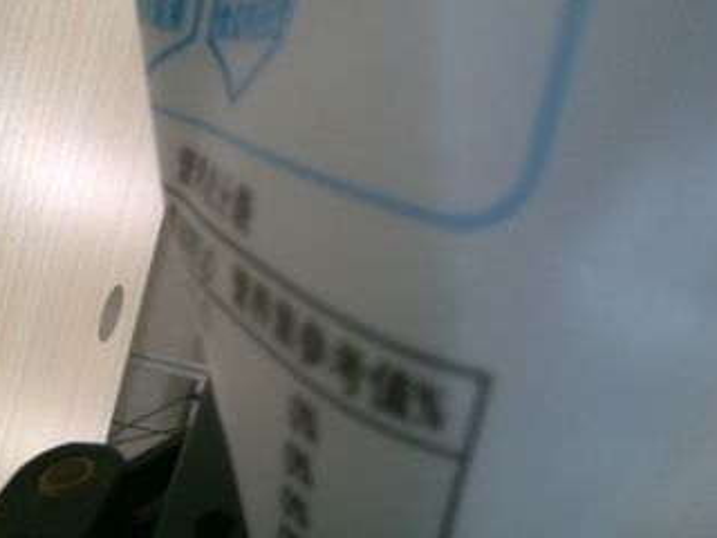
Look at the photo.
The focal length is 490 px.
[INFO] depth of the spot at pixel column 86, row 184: 0.273 m
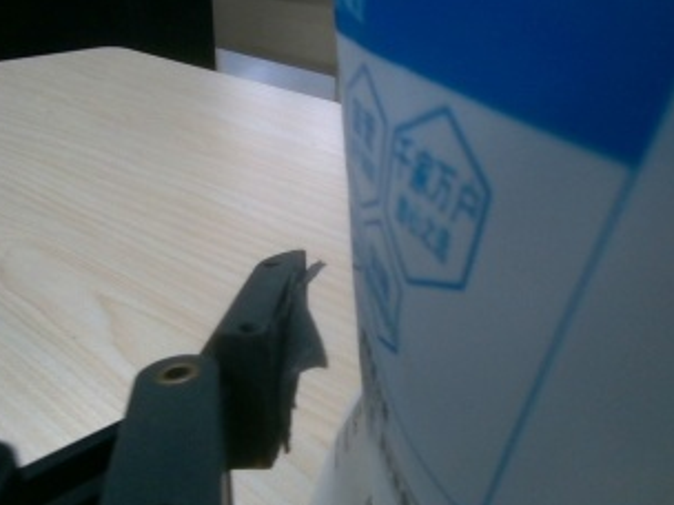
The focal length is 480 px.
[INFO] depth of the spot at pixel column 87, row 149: 0.383 m
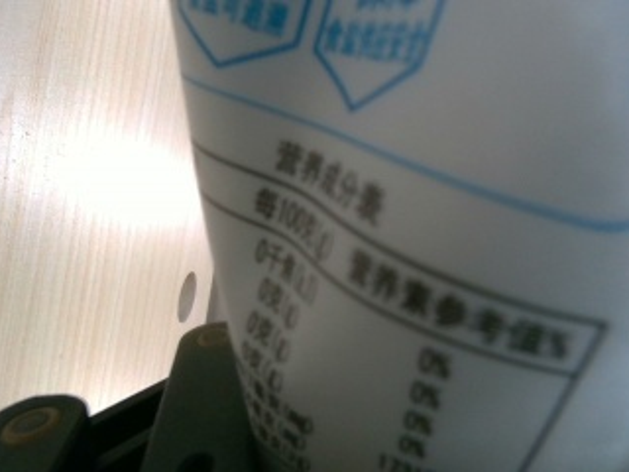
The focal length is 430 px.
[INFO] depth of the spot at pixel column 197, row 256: 0.389 m
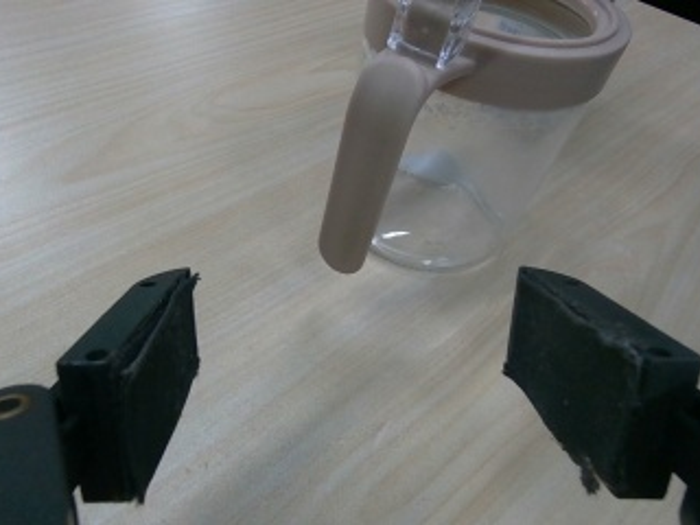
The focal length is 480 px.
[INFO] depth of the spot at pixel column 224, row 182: 0.211 m
